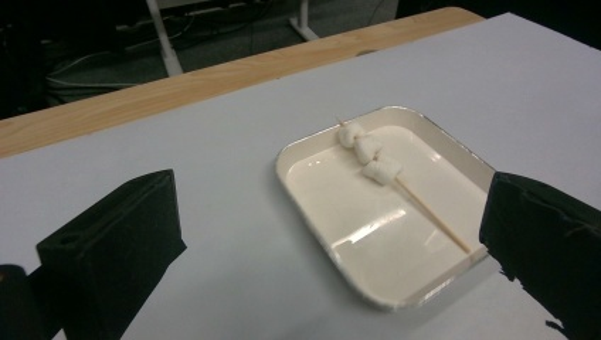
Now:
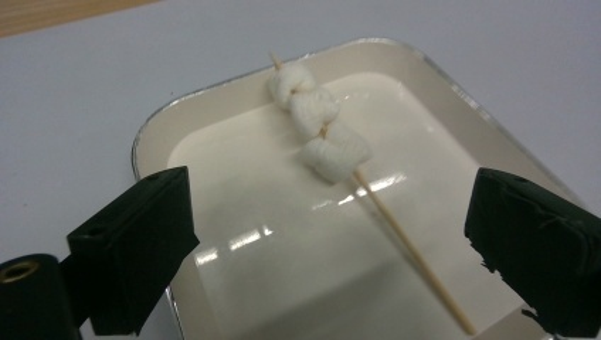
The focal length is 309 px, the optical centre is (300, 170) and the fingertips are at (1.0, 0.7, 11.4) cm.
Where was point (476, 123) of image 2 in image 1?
[458, 151]
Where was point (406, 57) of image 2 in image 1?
[412, 116]
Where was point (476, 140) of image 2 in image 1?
[460, 161]
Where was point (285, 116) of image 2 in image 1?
[348, 152]
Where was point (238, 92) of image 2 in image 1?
[322, 139]
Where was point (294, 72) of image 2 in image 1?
[354, 127]
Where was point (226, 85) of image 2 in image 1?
[316, 135]
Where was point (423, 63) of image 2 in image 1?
[423, 118]
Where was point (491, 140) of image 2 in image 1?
[468, 161]
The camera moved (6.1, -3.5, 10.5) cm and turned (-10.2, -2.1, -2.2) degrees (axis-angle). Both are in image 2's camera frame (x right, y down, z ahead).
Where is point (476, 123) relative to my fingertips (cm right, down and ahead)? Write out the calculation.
Same point in image 1: (458, 151)
Lens distortion: small
With the camera's turn undone = (458, 151) rotated by (10.2, 2.1, 2.2) degrees = (479, 100)
Disparity in y = 100 - 123 = -23 px
Pixels from centre = 100 - 170 = -70 px
Depth = (focal length · move down - pixels from centre · move ahead) / disparity = (309 · (-3.5) - (-70) · 10.5) / (-23) = (-1081.5 - (-735)) / (-23) = -346.5 / (-23) = 15.1 cm
Right of the camera = (x - centre x) · depth / focal length = (476 - 300) · 15.1 / 309 = 8.6 cm
Down from the camera = (y - centre y) · depth / focal length = (123 - 170) · 15.1 / 309 = -2.3 cm
From the fingertips = (right, down, depth) - fingertips = (8.6, -2.3, 15.1) - (1.0, 0.7, 11.4) = (7.6, -3.0, 3.7) cm
If I closed now, would that point be between the fingertips? no
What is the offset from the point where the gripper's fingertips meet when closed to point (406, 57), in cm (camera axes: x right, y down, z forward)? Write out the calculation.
Same point in image 1: (412, 116)
Lens distortion: small
With the camera's turn undone = (412, 116) rotated by (10.2, 2.1, 2.2) degrees = (434, 61)
Disparity in x = 434 - 406 = 28 px
Pixels from centre = 434 - 300 = 134 px
Depth = (focal length · move right - pixels from centre · move ahead) / disparity = (309 · 6.1 - 134 · 10.5) / 28 = (1884.9 - 1407) / 28 = 477.9 / 28 = 17.1 cm
Right of the camera = (x - centre x) · depth / focal length = (406 - 300) · 17.1 / 309 = 5.9 cm
Down from the camera = (y - centre y) · depth / focal length = (57 - 170) · 17.1 / 309 = -6.3 cm
From the fingertips = (right, down, depth) - fingertips = (5.9, -6.3, 17.1) - (1.0, 0.7, 11.4) = (4.9, -7.0, 5.7) cm
If I closed now, would that point be between the fingertips? no
